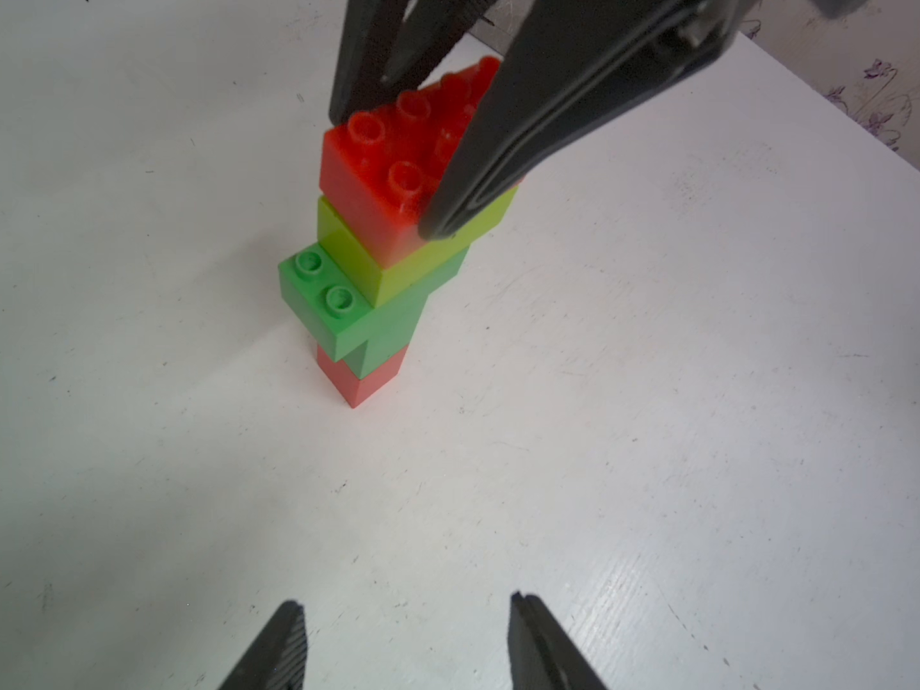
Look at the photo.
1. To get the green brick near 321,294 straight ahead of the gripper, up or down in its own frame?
up
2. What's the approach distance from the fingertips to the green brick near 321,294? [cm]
7.6 centimetres
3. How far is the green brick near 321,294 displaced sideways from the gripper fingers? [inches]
left: 1.2 inches
